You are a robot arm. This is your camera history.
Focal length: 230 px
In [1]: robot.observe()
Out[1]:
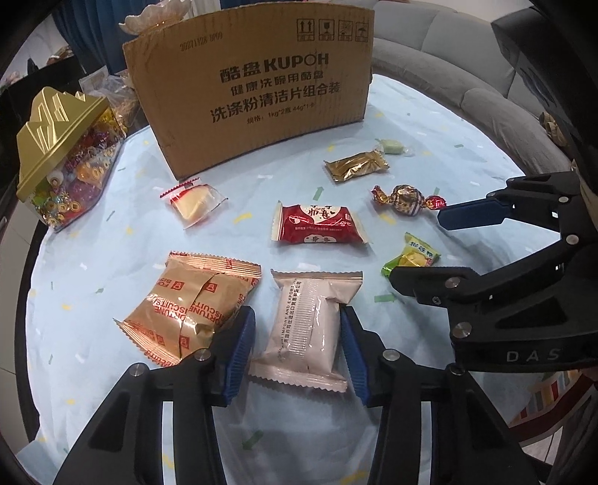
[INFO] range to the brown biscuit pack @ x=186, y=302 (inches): 3.9
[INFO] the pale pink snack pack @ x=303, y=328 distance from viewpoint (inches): 3.8
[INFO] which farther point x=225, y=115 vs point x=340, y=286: point x=225, y=115
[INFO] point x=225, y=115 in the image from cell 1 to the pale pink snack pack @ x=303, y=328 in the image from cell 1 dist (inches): 7.2
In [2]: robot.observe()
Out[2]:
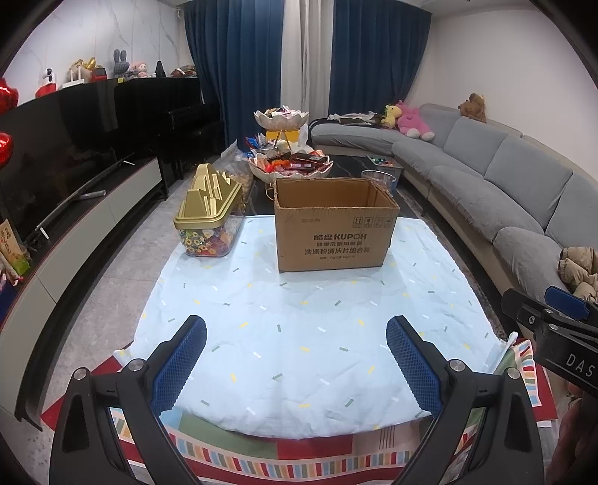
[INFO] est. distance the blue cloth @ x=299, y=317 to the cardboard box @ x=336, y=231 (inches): 6.7
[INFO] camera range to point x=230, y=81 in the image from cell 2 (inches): 79.6
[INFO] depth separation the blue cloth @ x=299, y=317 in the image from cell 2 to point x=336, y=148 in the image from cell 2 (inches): 61.2
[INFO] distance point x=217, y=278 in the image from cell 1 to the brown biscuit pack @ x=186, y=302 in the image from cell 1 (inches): 1.0
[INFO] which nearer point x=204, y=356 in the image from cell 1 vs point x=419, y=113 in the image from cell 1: point x=204, y=356 in the image from cell 1
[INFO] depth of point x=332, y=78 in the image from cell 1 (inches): 7.1
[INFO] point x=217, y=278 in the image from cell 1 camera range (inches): 4.8
